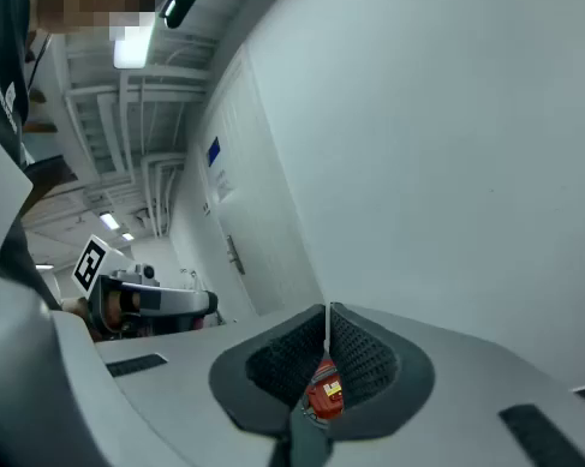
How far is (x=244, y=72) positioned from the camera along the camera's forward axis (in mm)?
822

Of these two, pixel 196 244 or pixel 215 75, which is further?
pixel 196 244

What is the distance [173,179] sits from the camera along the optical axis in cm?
268.3

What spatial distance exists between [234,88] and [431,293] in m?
1.48

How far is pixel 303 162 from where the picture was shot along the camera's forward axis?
0.72m

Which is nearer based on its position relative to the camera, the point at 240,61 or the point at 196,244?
the point at 240,61

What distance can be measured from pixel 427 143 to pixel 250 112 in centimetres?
91.5

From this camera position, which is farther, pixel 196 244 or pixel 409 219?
pixel 196 244

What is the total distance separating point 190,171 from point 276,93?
5.974 ft

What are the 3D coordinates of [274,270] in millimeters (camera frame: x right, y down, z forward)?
(-121, 245, 1199)

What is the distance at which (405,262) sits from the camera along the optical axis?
0.52 meters

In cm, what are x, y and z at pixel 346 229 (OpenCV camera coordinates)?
(20.5, -1.1, 66.7)

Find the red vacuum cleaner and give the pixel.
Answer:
[326,393]

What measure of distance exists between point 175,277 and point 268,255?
5.23m

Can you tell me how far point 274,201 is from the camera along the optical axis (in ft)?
3.13

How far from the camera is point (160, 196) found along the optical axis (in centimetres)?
333.8

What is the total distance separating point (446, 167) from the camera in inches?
13.60

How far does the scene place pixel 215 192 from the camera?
1.58 m
